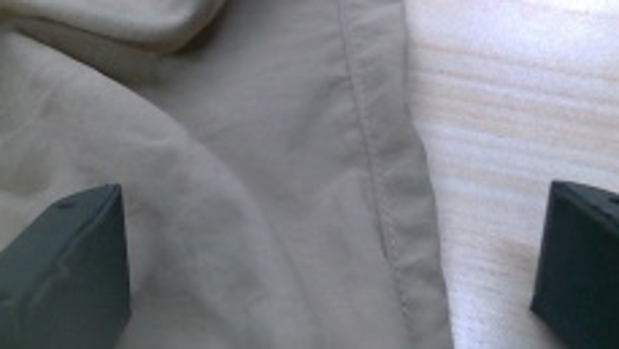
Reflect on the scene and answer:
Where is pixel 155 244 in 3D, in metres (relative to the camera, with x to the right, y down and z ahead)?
(-0.027, 0.012, 0.101)

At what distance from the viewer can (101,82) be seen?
0.123 meters

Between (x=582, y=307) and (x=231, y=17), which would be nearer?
(x=582, y=307)

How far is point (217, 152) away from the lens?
4.48 inches

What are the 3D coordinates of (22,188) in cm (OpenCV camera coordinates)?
(-5.7, 0.3, 11.4)

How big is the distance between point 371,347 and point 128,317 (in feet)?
0.128

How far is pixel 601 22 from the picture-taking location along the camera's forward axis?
0.470ft

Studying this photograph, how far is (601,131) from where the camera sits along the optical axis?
0.128 metres

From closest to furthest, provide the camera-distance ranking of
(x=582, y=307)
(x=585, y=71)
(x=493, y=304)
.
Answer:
(x=582, y=307) < (x=493, y=304) < (x=585, y=71)

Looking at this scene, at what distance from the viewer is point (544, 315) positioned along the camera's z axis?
104 millimetres

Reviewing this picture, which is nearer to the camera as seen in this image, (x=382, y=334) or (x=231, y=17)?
(x=382, y=334)

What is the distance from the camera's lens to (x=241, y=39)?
136 millimetres

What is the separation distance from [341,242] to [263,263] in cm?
1.4

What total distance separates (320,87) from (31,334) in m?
0.076

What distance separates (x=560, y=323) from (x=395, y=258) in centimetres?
2.7

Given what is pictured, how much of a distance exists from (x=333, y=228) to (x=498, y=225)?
37mm

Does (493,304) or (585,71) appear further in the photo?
(585,71)

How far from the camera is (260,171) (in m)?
0.111

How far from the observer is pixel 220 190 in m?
0.102

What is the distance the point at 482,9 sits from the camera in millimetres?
146

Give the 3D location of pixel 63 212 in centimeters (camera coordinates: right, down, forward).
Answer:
(-3.5, 0.5, 8.1)

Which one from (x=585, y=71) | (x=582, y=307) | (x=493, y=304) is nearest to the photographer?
(x=582, y=307)
